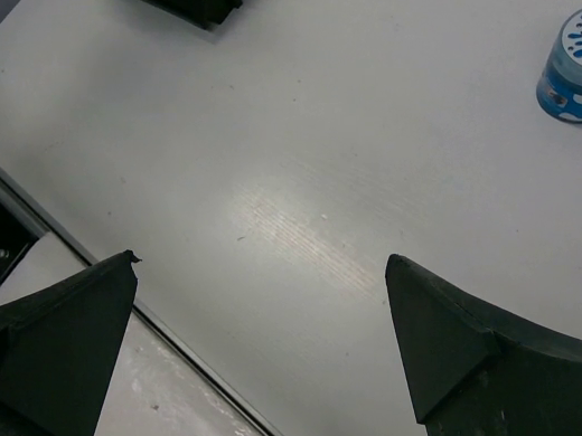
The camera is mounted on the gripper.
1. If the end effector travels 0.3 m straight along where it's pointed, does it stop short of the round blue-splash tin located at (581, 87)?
no
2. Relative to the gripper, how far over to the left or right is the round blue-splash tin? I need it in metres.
right: 0.235 m
